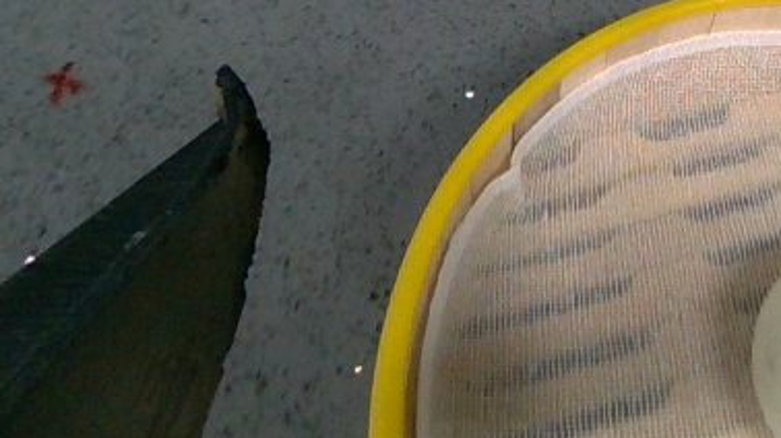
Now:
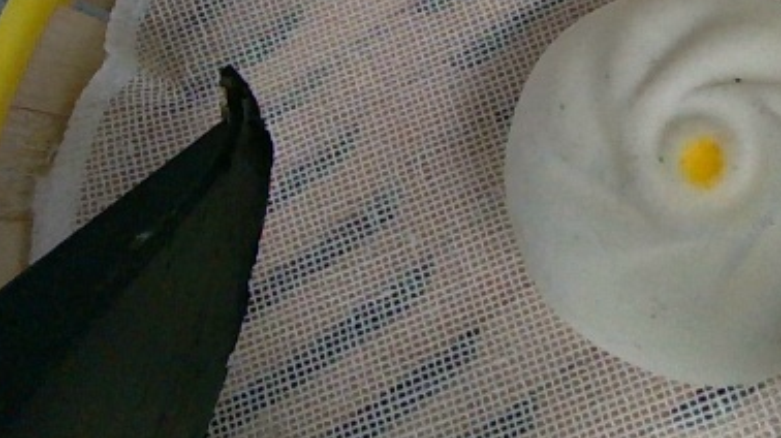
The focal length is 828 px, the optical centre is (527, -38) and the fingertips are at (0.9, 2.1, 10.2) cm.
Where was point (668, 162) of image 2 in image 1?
out of view
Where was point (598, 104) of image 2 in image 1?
out of view
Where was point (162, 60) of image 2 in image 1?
[523, 185]
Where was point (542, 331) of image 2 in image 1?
out of view
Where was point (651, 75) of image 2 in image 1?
out of view
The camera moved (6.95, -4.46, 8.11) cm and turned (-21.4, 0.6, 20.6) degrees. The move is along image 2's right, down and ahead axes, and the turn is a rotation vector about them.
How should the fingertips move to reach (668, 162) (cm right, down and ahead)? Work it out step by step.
Match in image 1: out of view, so can't triangulate
Depth by eye ~ 10.1 cm
Right of the camera = (x - centre x) * depth / focal length = (668 - 527) * 10.1 / 828 = 1.7 cm
Down from the camera = (y - centre y) * depth / focal length = (162 - (-38)) * 10.1 / 828 = 2.4 cm
Offset = (right, down, depth) - fingertips = (1.7, 2.4, 10.1) - (0.9, 2.1, 10.2) = (0.8, 0.3, -0.1) cm
Between the fingers? yes
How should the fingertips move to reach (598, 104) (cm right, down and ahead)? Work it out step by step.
Match in image 1: out of view, so can't triangulate
Depth by eye ~ 10.9 cm
Right of the camera = (x - centre x) * depth / focal length = (598 - 527) * 10.9 / 828 = 0.9 cm
Down from the camera = (y - centre y) * depth / focal length = (104 - (-38)) * 10.9 / 828 = 1.9 cm
Offset = (right, down, depth) - fingertips = (0.9, 1.9, 10.9) - (0.9, 2.1, 10.2) = (0.0, -0.2, 0.7) cm
Between the fingers? maybe
